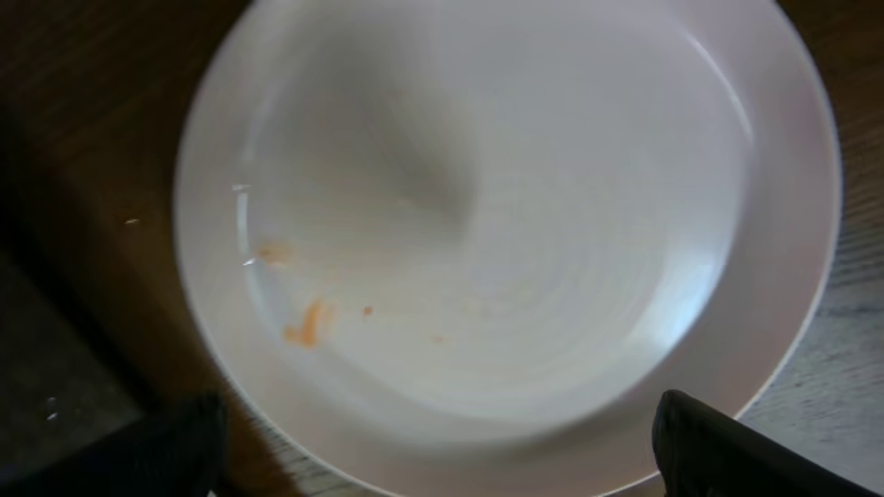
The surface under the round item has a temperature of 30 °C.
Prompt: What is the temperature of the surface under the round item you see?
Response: 30 °C

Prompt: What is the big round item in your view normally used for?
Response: It is normally used for serving and eating food.

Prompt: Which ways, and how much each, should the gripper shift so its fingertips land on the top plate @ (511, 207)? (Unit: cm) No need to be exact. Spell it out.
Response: Two centimetres to the right, two centimetres up, seven centimetres forward

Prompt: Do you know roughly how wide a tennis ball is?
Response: A tennis ball is about 6.7 centimetres across.

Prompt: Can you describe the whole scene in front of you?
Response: A white plate with a few orange stains fills most of the view, resting on a dark brown, wood-like surface. The dark tips of a gripper show at the lower left and lower right. The lighting is dim, with some bright reflections on the plate.

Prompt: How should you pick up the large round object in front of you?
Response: Grip the rim gently, keep it level

